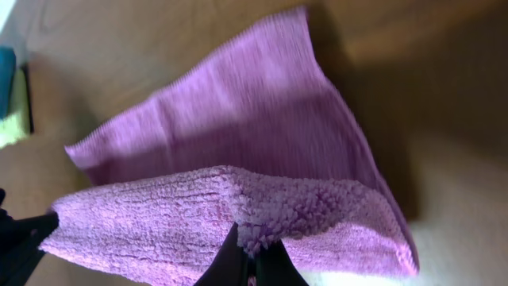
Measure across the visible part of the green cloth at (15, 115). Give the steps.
True span ≈ 11.6 cm
Edge pixels: (15, 73), (15, 142)
Span in pixels = 142 - 73 = 69 px
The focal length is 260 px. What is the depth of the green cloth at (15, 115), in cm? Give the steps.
Distance = focal length × true span / span in pixels = 260 × 11.6 / 69 = 43.7 cm
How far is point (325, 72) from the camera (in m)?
0.146
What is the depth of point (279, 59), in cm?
15.3
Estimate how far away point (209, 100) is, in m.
0.187
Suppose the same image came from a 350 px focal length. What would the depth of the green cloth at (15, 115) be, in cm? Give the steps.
Distance = focal length × true span / span in pixels = 350 × 11.6 / 69 = 58.8 cm
